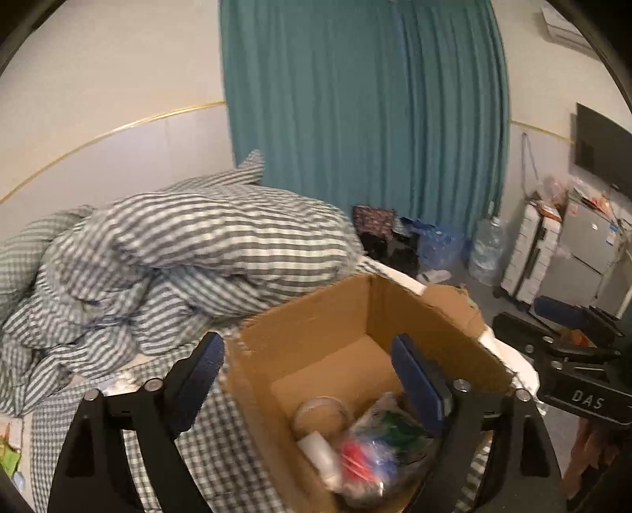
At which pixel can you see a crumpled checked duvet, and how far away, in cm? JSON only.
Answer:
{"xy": [157, 252], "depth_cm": 33.5}

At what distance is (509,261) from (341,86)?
5.336 feet

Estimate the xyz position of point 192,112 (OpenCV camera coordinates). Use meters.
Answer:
(-0.581, -0.803, 0.952)

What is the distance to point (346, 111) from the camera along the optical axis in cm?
147.1

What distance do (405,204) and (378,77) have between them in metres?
1.237

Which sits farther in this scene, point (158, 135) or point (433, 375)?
point (158, 135)

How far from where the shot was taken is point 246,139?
4.019ft

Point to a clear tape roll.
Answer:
[322,412]

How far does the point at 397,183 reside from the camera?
6.692 feet

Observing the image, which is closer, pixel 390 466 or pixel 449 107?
pixel 390 466

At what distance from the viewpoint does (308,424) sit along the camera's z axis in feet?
1.026

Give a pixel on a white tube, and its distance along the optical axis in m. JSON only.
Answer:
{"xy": [320, 453], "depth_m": 0.234}

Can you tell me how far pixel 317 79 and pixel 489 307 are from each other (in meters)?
1.851

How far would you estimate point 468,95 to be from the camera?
3.986ft

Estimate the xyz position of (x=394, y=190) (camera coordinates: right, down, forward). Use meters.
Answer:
(0.806, -0.738, 2.061)

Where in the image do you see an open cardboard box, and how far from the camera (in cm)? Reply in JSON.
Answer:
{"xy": [316, 315], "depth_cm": 36.5}

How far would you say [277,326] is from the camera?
337 mm

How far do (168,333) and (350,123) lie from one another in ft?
5.751

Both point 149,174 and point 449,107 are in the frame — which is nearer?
point 149,174

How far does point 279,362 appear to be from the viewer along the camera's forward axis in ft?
1.221

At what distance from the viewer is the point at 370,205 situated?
2.063 metres
